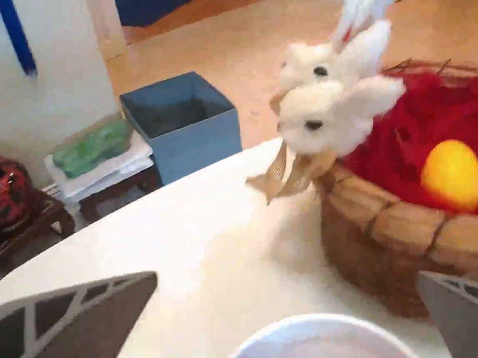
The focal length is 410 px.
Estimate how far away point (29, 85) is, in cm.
121.3
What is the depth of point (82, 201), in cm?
119.6
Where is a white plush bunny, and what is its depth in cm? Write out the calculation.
Position in the image: (329, 113)
Opposite edges: (279, 120), (381, 114)
Span in pixels = √((381 − 279)² + (120 − 114)²) = 102 px
Actual span ≈ 6.3 cm
Depth = focal length × actual span / span in pixels = 410 × 6.3 / 102 = 25.3 cm
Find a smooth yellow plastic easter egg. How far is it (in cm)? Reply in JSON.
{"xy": [451, 173], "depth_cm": 25.4}
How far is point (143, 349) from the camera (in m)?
0.295
